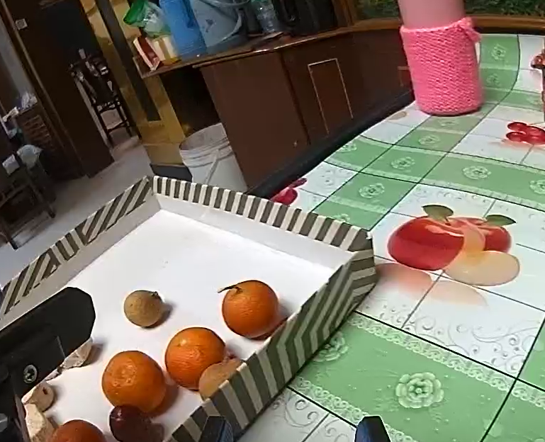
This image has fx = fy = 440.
> Of pixel (x=296, y=416) and pixel (x=355, y=180), which has the smaller depth?
pixel (x=296, y=416)
> How far away from the viewer does pixel (x=100, y=173) sit, in inches?
136.9
> How much further from the camera does pixel (x=8, y=272) appear to be than pixel (x=422, y=176), in inches?
85.4
> In three-dimensional space, how far apart are pixel (x=416, y=85) and pixel (x=296, y=416), in inches?
15.3
> Distance of pixel (x=72, y=142) from the lens, in inches?
134.3
